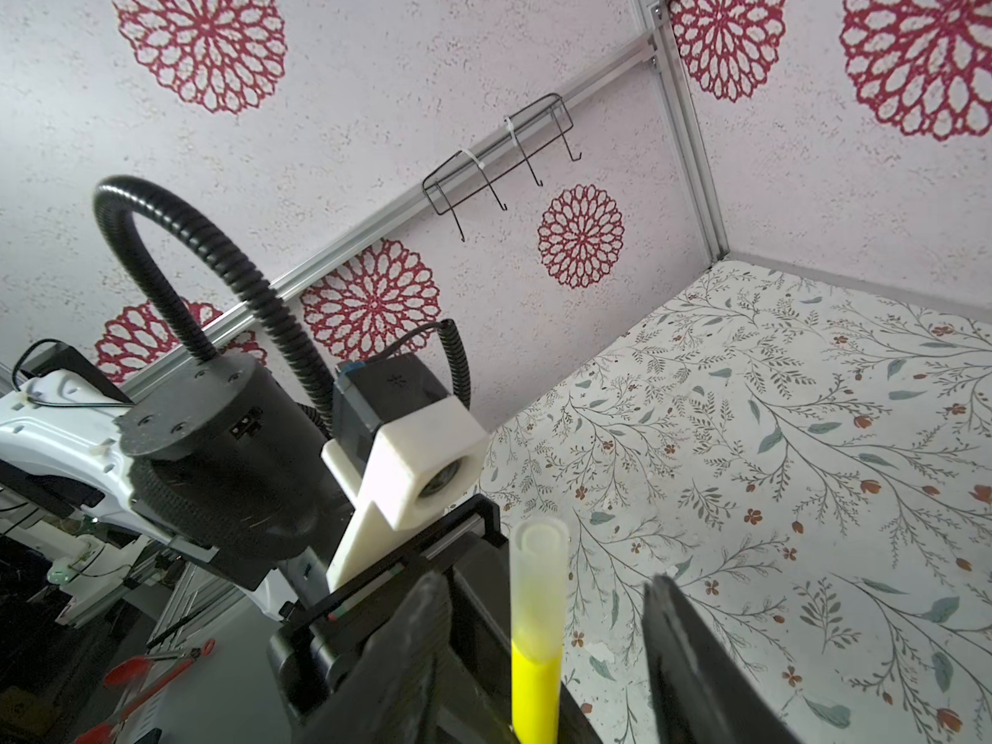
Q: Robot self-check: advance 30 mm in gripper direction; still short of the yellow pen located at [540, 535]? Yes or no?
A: no
